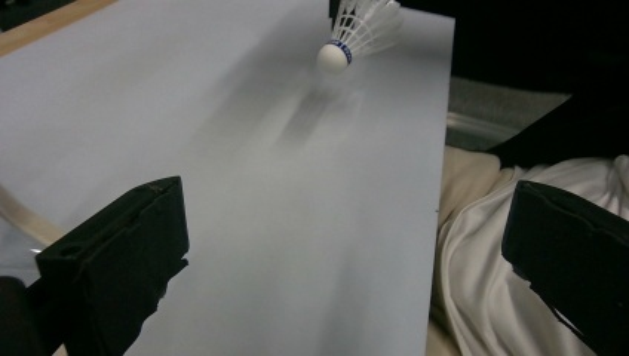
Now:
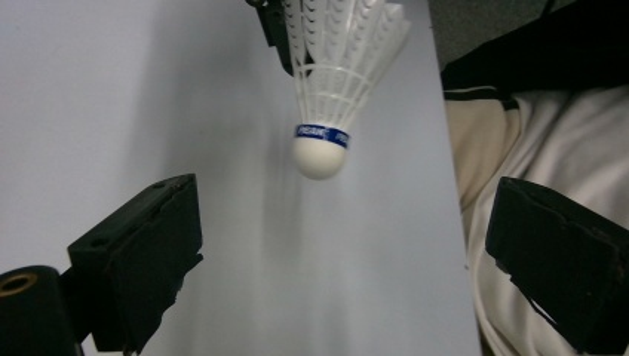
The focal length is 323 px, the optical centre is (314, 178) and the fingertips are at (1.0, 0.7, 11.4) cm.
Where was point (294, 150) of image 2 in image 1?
[320, 51]
